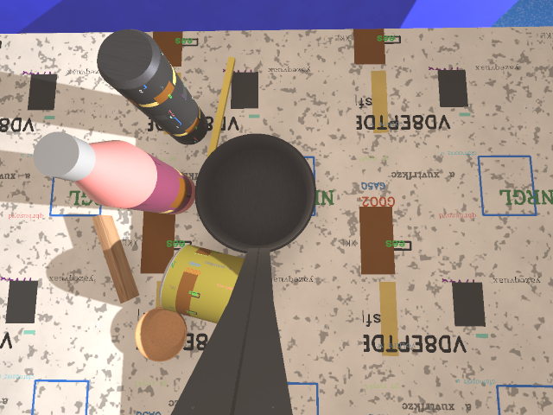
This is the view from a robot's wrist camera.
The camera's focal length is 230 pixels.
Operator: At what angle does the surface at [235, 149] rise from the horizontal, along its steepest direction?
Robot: 80°
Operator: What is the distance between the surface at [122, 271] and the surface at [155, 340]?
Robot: 9.8 cm
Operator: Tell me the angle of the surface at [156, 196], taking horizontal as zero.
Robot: 90°
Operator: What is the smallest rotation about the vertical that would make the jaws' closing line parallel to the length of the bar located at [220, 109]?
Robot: 80°
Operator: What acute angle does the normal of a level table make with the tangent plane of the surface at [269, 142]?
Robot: 7°
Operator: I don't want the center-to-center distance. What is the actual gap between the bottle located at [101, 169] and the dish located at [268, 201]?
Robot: 1.3 cm
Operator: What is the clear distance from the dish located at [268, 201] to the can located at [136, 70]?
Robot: 3.9 cm
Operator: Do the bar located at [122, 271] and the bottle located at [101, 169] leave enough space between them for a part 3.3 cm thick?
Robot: yes
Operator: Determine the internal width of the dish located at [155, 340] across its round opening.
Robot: 6.1 cm
